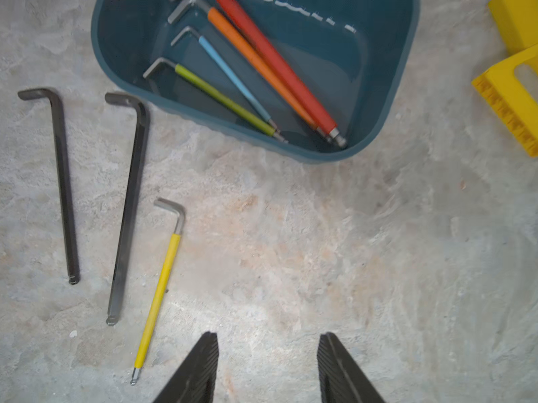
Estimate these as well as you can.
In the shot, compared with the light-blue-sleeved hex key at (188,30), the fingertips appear lower.
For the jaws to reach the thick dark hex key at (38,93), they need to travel 25.6 cm left, 8.5 cm up and 21.2 cm forward.
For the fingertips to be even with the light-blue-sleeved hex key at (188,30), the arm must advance 23.4 cm.
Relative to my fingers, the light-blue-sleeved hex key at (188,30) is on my left.
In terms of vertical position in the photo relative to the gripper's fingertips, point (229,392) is further down.
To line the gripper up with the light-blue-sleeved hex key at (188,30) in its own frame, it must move 14.1 cm up.
